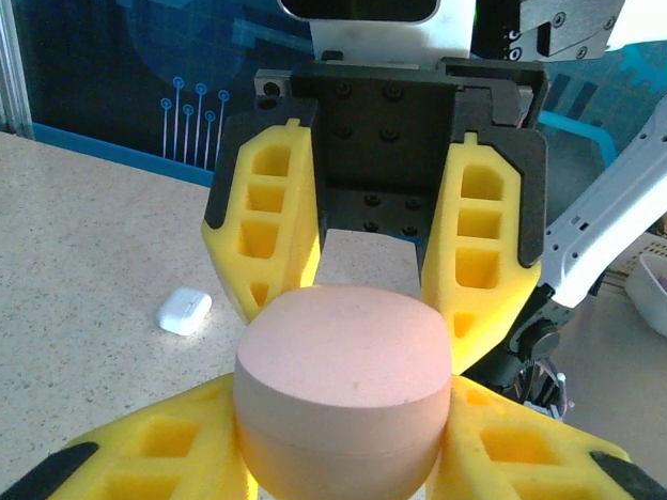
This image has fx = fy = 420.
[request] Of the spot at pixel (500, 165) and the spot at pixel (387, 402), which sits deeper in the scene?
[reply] Probably the spot at pixel (500, 165).
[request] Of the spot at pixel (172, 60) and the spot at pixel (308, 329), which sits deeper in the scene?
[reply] Probably the spot at pixel (172, 60).
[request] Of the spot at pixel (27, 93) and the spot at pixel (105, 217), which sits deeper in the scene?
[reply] Probably the spot at pixel (27, 93).
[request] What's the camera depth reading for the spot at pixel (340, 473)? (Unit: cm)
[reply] Close to 6.6 cm.
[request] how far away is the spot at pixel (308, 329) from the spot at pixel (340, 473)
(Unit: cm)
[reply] approx 2.5 cm
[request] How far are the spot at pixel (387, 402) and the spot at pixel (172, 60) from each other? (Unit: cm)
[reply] roughly 69.7 cm
